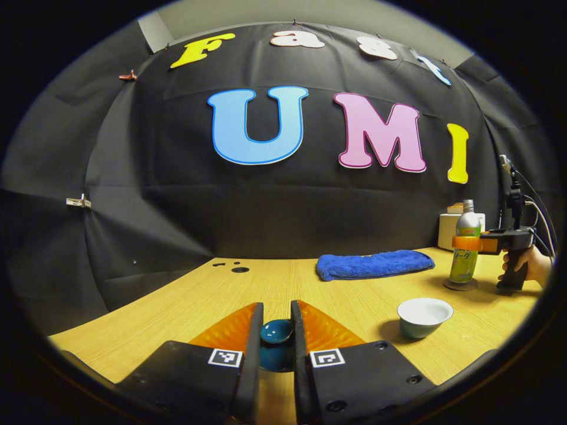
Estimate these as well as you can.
depth reading for point (241, 140): 566 mm.
blue towel pixel: (372, 264)
wooden table (x, y): (195, 307)
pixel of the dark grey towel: Dark grey towel not visible.
